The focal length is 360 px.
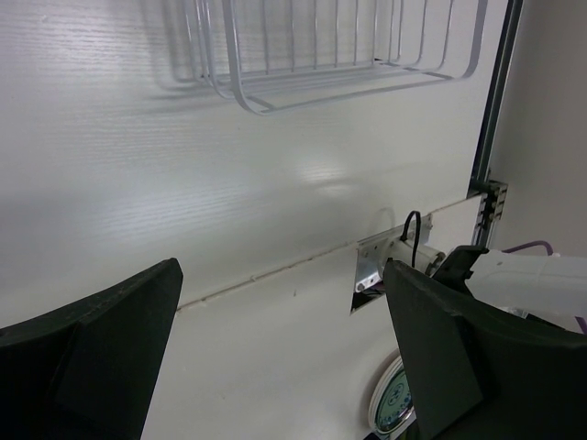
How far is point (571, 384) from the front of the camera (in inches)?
2.04

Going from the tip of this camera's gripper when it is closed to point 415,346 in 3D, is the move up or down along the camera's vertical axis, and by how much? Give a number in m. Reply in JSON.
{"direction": "down", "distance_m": 0.020}

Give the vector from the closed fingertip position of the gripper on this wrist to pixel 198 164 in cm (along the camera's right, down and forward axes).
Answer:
(-8.7, -7.2, 19.1)

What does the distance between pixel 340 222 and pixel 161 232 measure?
0.823 ft

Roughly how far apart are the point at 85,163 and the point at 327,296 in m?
0.363

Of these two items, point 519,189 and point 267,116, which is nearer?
point 267,116

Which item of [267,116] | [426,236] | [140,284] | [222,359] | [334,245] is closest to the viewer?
[140,284]

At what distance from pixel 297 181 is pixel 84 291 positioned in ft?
0.803

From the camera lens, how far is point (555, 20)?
29.12 inches

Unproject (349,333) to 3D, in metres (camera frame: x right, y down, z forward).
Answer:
(0.089, 0.190, 0.605)

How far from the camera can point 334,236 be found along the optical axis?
0.504m

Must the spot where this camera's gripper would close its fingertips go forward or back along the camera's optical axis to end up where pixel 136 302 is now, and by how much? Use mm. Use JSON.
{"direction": "back", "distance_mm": 44}

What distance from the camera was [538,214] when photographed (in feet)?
2.766

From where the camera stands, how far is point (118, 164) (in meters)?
0.296

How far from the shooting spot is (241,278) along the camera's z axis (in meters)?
0.419

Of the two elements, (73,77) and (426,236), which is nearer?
(73,77)

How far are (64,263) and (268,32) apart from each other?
0.276m

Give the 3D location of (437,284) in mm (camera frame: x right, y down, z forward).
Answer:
(43, 19, 108)

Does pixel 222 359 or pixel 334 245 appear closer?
pixel 222 359

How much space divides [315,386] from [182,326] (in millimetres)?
300

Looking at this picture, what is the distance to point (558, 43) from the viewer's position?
0.745 metres

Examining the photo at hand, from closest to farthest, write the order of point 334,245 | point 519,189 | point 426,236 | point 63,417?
point 63,417, point 334,245, point 426,236, point 519,189

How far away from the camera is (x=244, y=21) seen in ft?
1.073

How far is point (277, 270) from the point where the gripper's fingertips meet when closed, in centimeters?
30.6

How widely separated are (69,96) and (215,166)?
0.132 metres

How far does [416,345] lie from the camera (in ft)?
0.352

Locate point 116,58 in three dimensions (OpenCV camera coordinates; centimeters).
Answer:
(-13.8, -12.4, 27.2)
